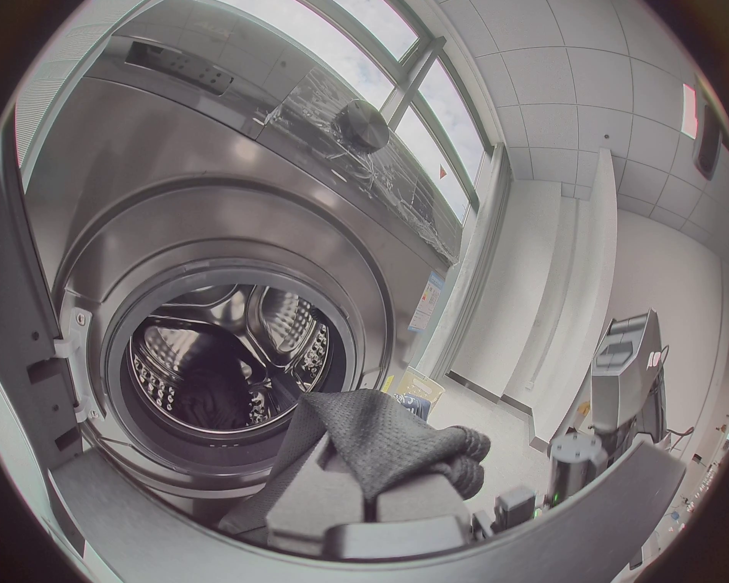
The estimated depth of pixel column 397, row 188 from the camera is 229 millimetres.
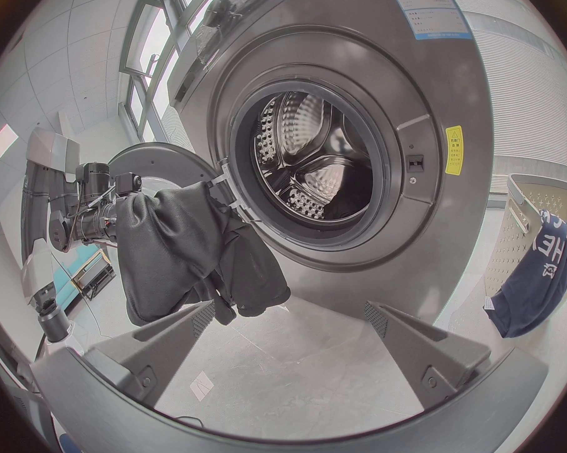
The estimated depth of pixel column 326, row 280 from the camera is 403 millimetres.
